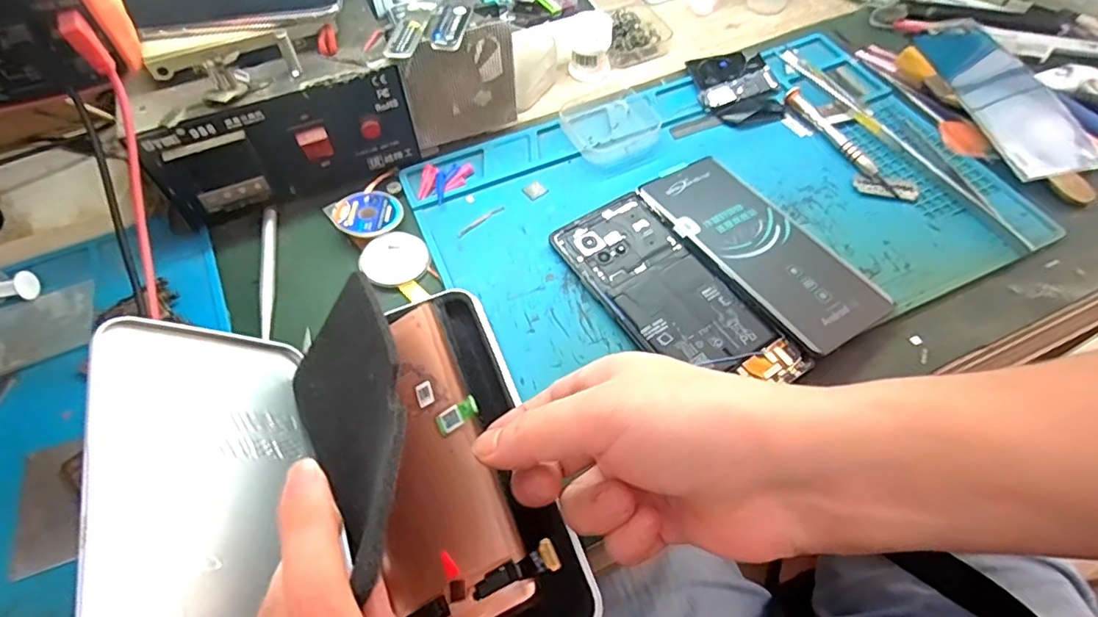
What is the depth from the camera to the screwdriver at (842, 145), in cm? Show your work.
Edges: (789, 90), (898, 199)
True size across the view ≈ 11.3 cm
Size in the image = √((898 - 789)² + (199 - 90)²) = 154 px
Focal length ≈ 560 px
Distance = focal length · true size / size in the image = 560 · 11.3 / 154 = 41.1 cm
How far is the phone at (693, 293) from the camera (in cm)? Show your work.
Edges: (603, 206), (791, 382)
True size across the view ≈ 15.7 cm
Size in the image = √((791 - 603)² + (382 - 206)²) = 258 px
Distance = focal length · true size / size in the image = 560 · 15.7 / 258 = 34.1 cm
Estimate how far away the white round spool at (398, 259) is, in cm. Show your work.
Edges: (358, 259), (431, 259)
True size across the view ≈ 4.7 cm
Size in the image = 431 - 358 = 73 px
Distance = focal length · true size / size in the image = 560 · 4.7 / 73 = 36.1 cm
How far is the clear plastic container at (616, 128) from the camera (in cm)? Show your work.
Edges: (559, 122), (662, 122)
True size across the view ≈ 7.8 cm
Size in the image = 662 - 559 = 103 px
Distance = focal length · true size / size in the image = 560 · 7.8 / 103 = 42.4 cm
